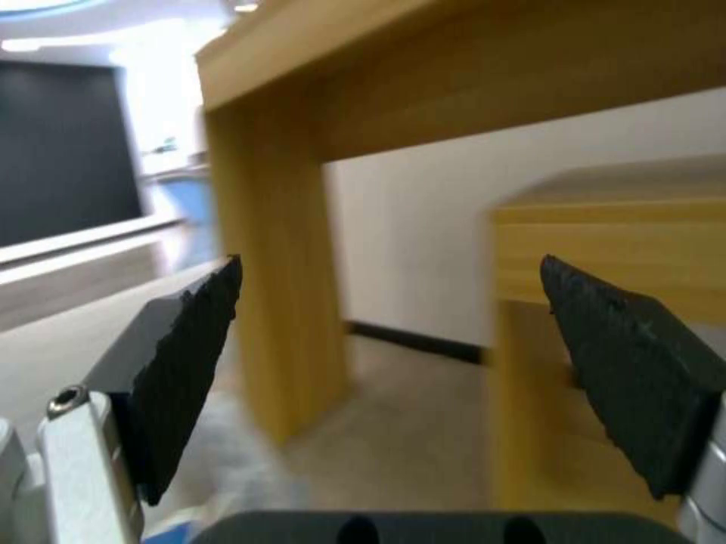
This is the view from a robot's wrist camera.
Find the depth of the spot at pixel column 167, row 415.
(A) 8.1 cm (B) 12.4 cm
A
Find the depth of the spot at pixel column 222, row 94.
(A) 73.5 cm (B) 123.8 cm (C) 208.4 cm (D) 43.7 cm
A
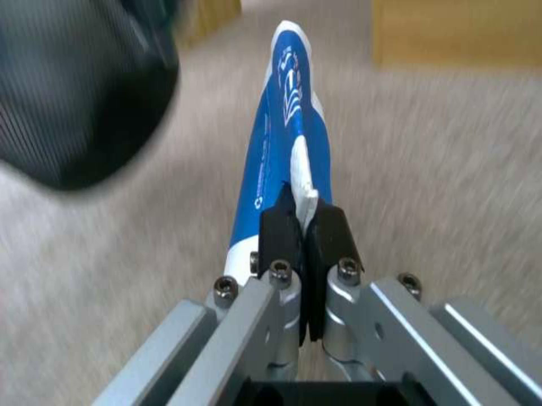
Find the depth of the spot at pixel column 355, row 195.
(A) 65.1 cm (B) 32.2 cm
B
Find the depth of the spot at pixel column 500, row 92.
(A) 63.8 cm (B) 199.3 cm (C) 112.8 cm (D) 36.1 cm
D
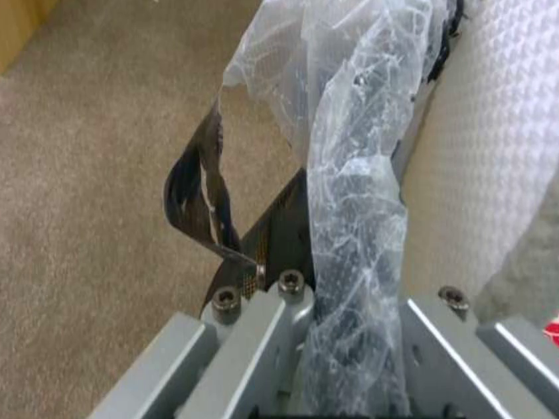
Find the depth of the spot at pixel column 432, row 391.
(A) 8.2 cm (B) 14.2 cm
A
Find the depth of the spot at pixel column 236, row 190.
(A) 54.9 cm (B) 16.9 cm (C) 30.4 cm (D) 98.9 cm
A
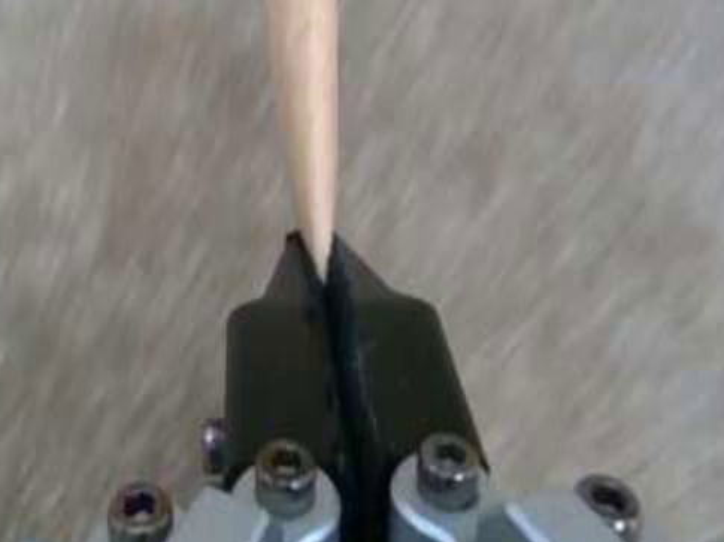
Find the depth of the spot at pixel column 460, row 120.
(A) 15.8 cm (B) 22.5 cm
B
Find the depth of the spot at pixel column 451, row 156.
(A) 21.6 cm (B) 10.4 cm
A
